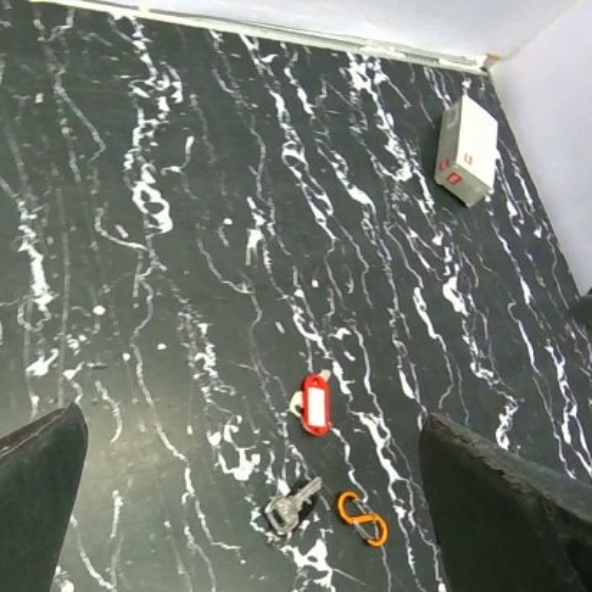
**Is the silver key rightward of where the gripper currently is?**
yes

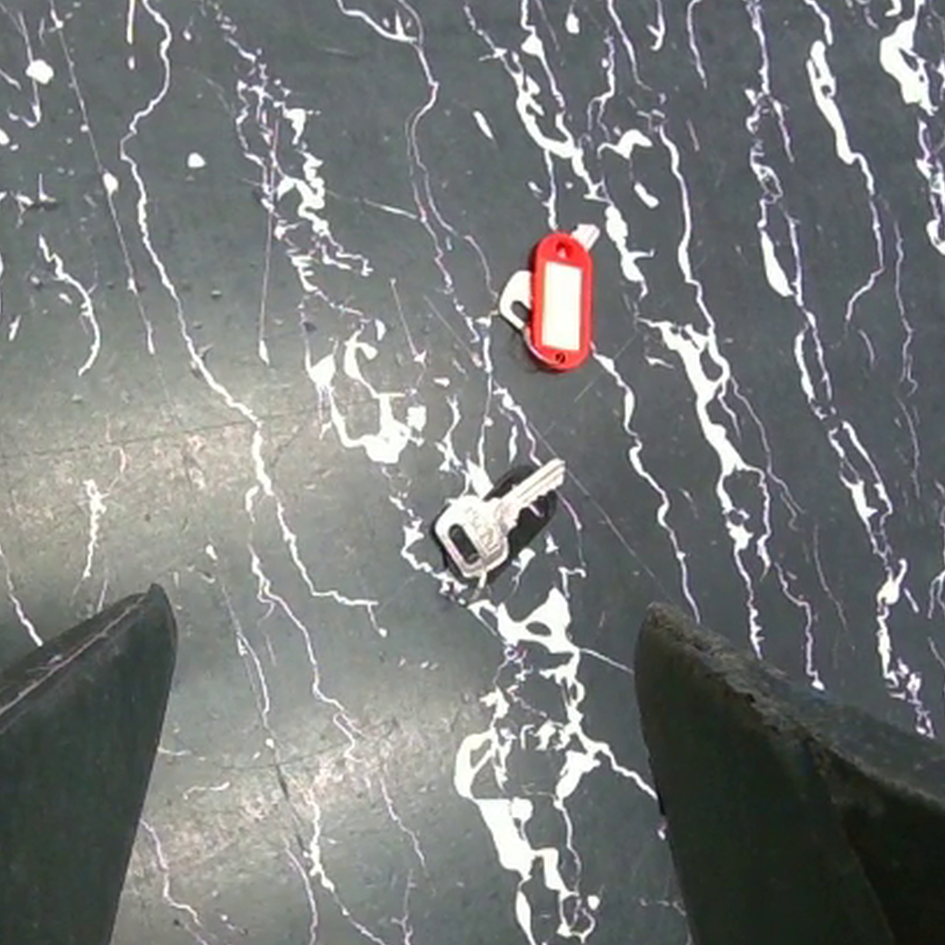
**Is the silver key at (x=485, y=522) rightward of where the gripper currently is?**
yes

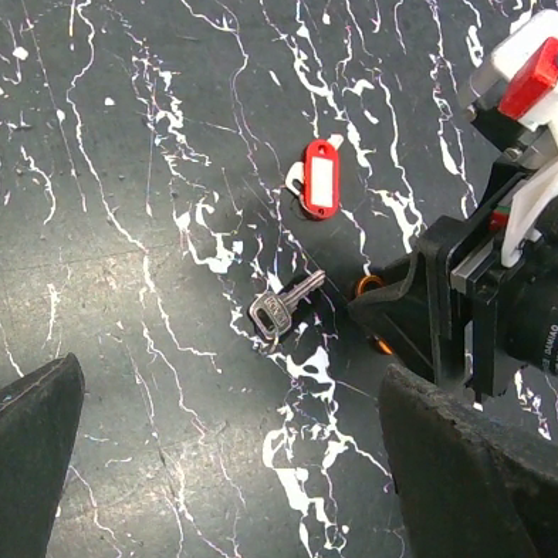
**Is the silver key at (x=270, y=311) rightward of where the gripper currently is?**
yes

